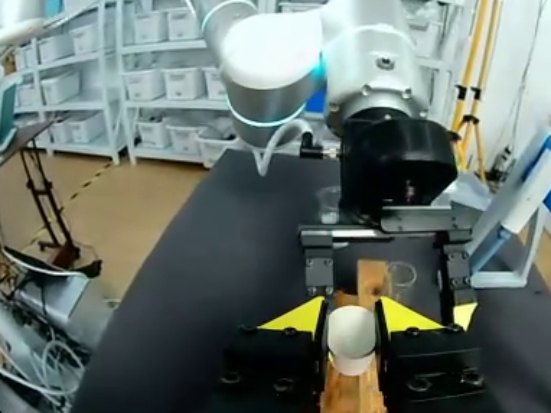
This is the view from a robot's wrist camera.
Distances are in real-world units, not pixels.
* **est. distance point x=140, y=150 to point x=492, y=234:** 2.548 meters
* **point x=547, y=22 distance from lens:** 1.358 meters
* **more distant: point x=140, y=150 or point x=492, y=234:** Point x=140, y=150
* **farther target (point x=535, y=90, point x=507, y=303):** Point x=535, y=90
